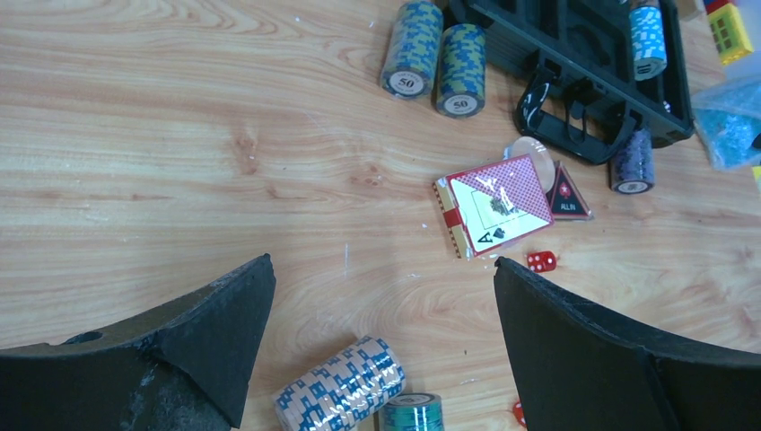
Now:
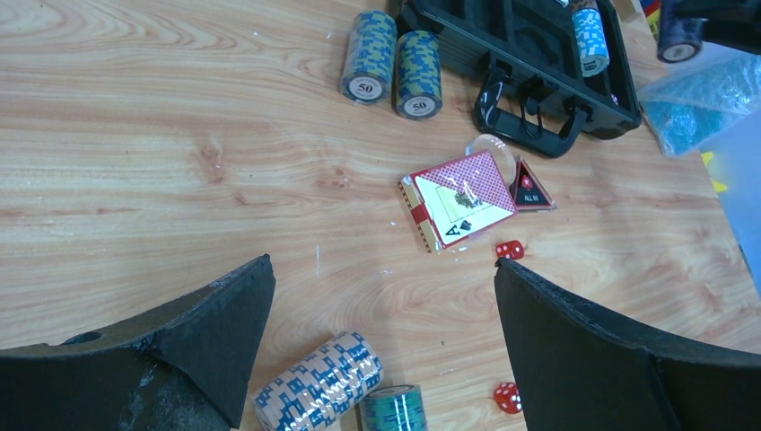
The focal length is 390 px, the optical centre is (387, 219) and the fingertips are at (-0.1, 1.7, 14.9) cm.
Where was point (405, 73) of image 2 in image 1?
[448, 68]
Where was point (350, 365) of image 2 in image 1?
[373, 372]
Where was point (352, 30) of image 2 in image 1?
[396, 20]
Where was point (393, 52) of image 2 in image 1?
[438, 46]
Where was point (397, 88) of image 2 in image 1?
[438, 84]
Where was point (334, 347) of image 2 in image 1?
[358, 352]
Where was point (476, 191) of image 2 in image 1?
[513, 198]
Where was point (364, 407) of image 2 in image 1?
[384, 414]
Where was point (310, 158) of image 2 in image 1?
[345, 153]
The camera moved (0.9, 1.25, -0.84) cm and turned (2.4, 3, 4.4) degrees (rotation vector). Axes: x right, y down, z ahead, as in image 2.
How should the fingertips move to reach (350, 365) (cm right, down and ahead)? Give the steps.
Match in image 1: (373, 372)
Lens distortion: small
Corrected for the turn = (373, 372) rotated by (-2.4, -3, -4.4) degrees = (365, 393)
Parallax in y = 393 - 365 = 28 px
Pixels from centre = 393 - 219 = 174 px
Depth = (focal length * move down - pixels from centre * move ahead) / parallax = (390 * 1.25 - 174 * (-0.84)) / 28 = (487.5 - (-146.16)) / 28 = 633.66 / 28 = 22.6 cm
Right of the camera = (x - centre x) * depth / focal length = (350 - 387) * 22.6 / 390 = -2.1 cm
Down from the camera = (y - centre y) * depth / focal length = (365 - 219) * 22.6 / 390 = 8.5 cm
Offset = (right, down, depth) - fingertips = (-2.1, 8.5, 22.6) - (-0.1, 1.7, 14.9) = (-2.0, 6.8, 7.7) cm
Is that point where the fingertips would close? no
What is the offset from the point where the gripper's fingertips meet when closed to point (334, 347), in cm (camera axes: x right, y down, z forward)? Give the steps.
Match in image 1: (358, 352)
Lens distortion: small
Corrected for the turn = (358, 352) rotated by (-2.4, -3, -4.4) degrees = (348, 374)
Parallax in y = 374 - 347 = 27 px
Pixels from centre = 374 - 219 = 155 px
Depth = (focal length * move down - pixels from centre * move ahead) / parallax = (390 * 1.25 - 155 * (-0.84)) / 27 = (487.5 - (-130.2)) / 27 = 617.7 / 27 = 22.9 cm
Right of the camera = (x - centre x) * depth / focal length = (334 - 387) * 22.9 / 390 = -3.1 cm
Down from the camera = (y - centre y) * depth / focal length = (347 - 219) * 22.9 / 390 = 7.5 cm
Offset = (right, down, depth) - fingertips = (-3.1, 7.5, 22.9) - (-0.1, 1.7, 14.9) = (-3.0, 5.8, 8.0) cm
Is that point where the fingertips would close? no
